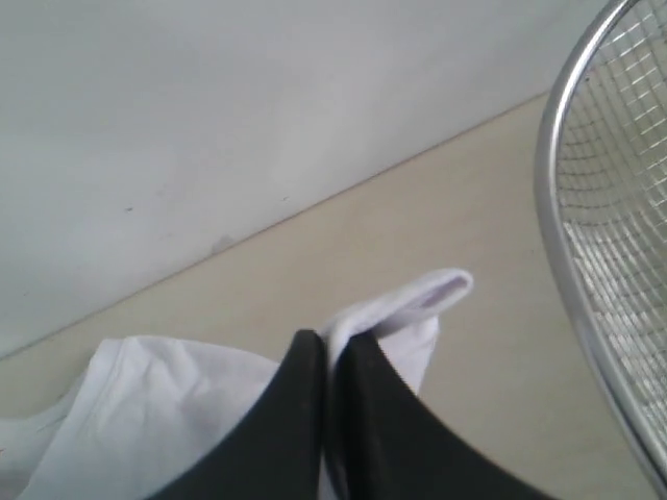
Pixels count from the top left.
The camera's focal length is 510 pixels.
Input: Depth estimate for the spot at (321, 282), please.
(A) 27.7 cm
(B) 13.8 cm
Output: (A) 27.7 cm
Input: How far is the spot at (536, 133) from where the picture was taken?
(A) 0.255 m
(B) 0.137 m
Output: (A) 0.255 m
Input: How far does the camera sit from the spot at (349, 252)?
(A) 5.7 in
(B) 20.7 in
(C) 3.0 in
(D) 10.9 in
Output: (D) 10.9 in
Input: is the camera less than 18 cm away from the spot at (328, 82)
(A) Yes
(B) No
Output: (B) No
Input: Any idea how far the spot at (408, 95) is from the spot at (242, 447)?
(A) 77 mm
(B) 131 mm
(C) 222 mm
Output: (C) 222 mm
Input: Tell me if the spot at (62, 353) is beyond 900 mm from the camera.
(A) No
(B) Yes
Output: (A) No
